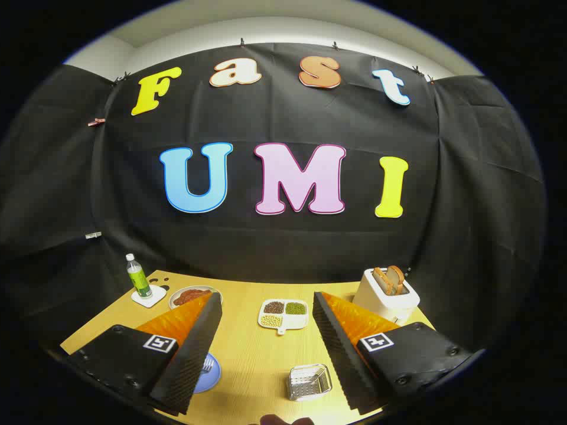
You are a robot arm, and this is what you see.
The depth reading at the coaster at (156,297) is 58.4 centimetres.
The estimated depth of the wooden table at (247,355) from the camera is 36.8 centimetres.
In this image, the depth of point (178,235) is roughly 80.1 centimetres.
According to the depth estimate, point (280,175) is 75.5 centimetres from the camera.
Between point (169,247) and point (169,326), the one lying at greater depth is point (169,247).
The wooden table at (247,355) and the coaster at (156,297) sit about 47.5 centimetres from each other.
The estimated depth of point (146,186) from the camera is 74.4 centimetres.
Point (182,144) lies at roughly 71.3 centimetres from the camera.
